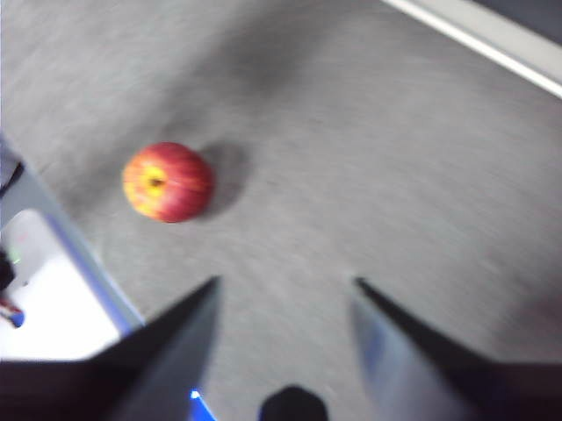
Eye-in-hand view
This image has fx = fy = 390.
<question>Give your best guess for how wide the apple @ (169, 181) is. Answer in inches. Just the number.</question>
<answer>3.0</answer>
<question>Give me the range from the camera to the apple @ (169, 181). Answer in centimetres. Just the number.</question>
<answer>33.8</answer>
